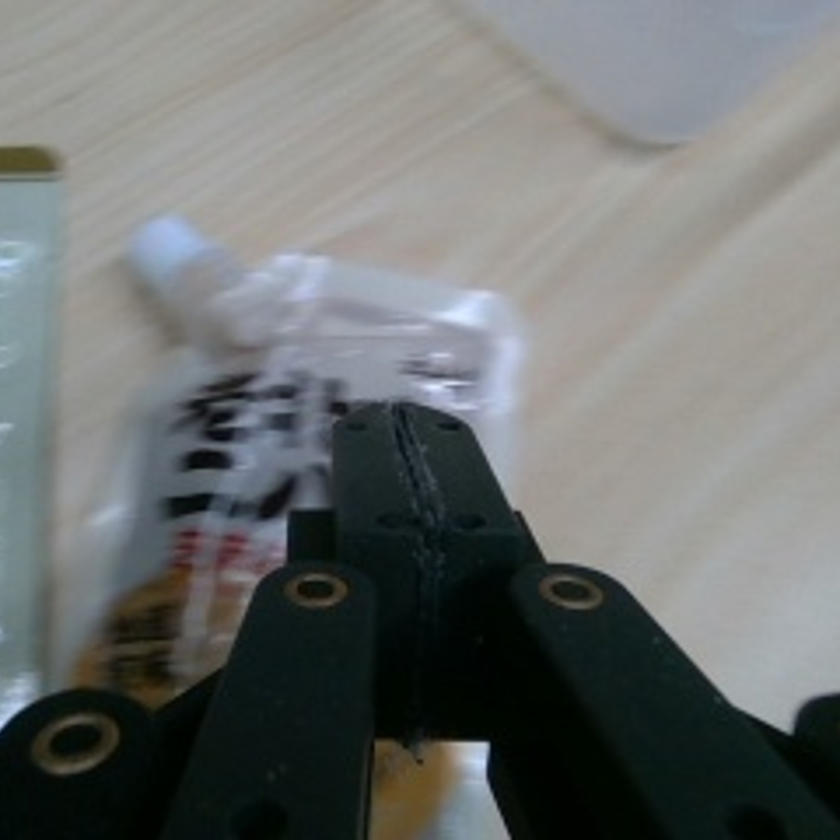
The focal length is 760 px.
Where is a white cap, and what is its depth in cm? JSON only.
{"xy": [173, 243], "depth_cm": 19.3}
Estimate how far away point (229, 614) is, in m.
0.148
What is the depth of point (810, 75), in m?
0.240
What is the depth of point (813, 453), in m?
0.190
